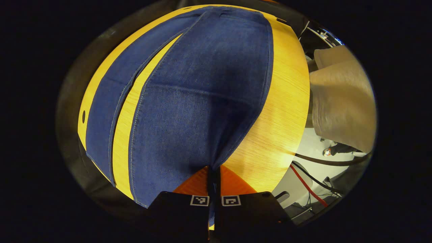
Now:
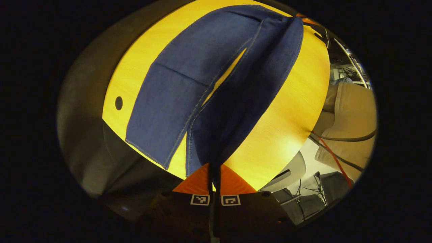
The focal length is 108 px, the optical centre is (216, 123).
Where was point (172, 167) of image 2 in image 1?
[117, 188]
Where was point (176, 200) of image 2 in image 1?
on the gripper
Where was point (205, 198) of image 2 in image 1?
on the gripper
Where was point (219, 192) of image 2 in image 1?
on the gripper
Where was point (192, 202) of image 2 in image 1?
on the gripper
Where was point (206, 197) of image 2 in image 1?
on the gripper
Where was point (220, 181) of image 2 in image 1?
on the gripper
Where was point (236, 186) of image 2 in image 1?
on the gripper
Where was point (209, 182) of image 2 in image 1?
on the gripper
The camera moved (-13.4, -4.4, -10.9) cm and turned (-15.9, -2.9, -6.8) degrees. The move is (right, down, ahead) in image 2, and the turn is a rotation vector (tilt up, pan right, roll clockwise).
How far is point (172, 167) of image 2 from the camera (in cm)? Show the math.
Same point in image 1: (117, 188)
Lens distortion: too large to triangulate
Estimated depth ≈ 30.4 cm
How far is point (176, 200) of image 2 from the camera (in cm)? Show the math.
Same point in image 1: it moves with the camera, so can't triangulate
Estimated depth ≈ 5.9 cm
